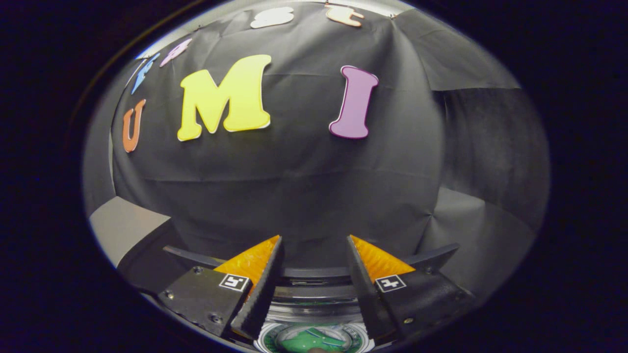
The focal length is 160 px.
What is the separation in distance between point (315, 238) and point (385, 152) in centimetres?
41.9

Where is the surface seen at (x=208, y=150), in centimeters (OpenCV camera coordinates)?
(-36.2, -10.4, 42.1)

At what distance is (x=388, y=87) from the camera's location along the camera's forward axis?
1.294 feet

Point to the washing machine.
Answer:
[314,314]

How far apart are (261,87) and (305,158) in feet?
0.93

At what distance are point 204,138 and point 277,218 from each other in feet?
1.33

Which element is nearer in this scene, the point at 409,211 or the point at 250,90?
the point at 250,90

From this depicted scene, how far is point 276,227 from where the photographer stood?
522 mm

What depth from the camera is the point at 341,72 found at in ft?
1.21

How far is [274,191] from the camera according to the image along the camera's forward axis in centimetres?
48.3

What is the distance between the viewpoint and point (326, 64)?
35.9 centimetres

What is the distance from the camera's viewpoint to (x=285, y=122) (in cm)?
41.3

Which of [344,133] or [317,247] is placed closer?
[344,133]

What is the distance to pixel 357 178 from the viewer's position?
48.5 centimetres

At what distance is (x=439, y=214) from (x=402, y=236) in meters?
0.18

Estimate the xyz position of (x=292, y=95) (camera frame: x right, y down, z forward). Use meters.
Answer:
(-0.075, -0.269, 0.388)

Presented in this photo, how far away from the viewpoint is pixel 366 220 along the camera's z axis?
52.4 centimetres

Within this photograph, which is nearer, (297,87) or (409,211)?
(297,87)
